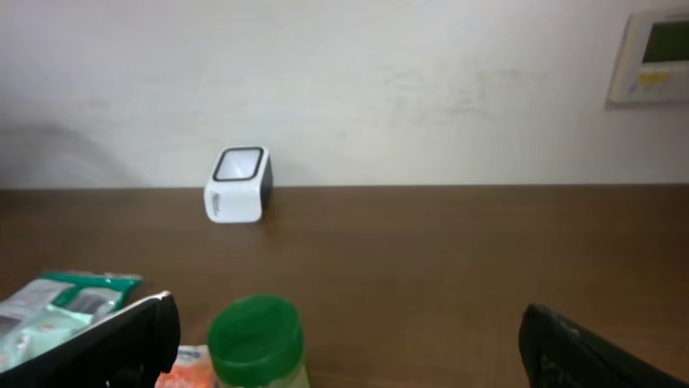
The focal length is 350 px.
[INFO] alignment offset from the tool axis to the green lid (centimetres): 6 to the left and 12 down
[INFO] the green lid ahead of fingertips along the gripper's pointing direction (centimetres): 11
